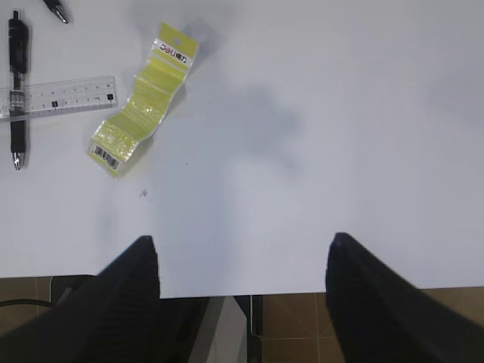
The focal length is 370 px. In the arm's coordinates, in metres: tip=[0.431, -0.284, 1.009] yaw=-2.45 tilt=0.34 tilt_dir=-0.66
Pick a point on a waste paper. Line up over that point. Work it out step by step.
Waste paper: at (141, 110)
Where the gripper would land: (254, 172)
Offset right in the image ≈ -0.105 m
Offset up in the image ≈ 0.058 m
Image right, in the arm's axes = (cos(yaw), sin(yaw)) = (cos(-2.45), sin(-2.45)) = (-0.770, -0.638)
Image up, in the arm's axes = (-sin(yaw), cos(yaw)) = (0.638, -0.770)
Move = offset right × image right + offset up × image up = -0.105 × (-0.770, -0.638) + 0.058 × (0.638, -0.770) = (0.118, 0.022) m
Target = tip + move = (0.431, -0.284) + (0.118, 0.022) = (0.549, -0.262) m
Distance to move = √(0.118² + 0.022²) = 0.120 m
Already lined up (within 0.02 m)? 0.120 ≥ 0.02, so no
